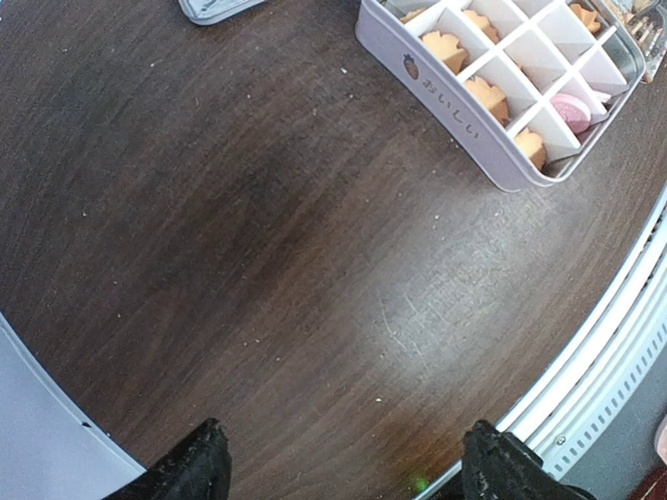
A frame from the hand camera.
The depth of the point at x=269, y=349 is 0.244 m.
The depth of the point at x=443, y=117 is 0.226 m.
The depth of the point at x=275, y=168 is 0.234 m.
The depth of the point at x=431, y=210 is 0.243 m.
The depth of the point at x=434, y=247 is 0.245 m.
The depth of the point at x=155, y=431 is 0.245 m.
